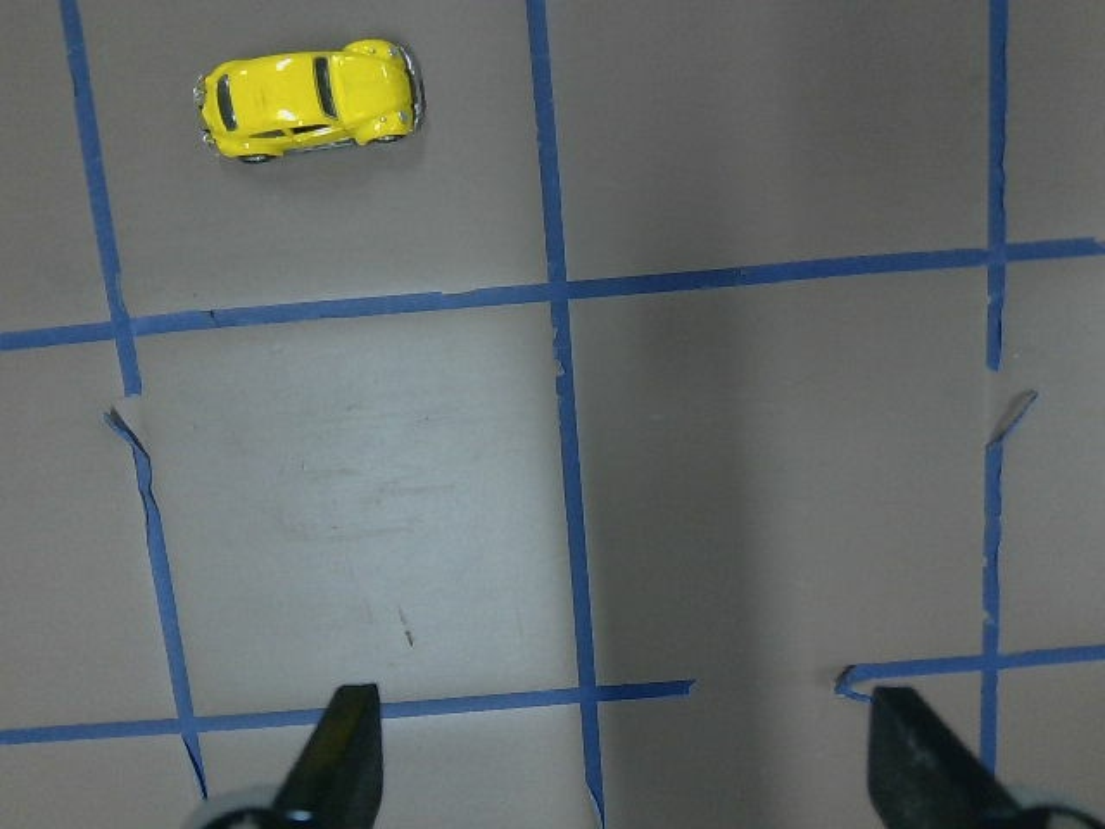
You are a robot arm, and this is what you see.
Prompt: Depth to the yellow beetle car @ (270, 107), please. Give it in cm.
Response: approx. 39 centimetres

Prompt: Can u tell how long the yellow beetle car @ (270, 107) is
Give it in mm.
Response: approx. 114 millimetres

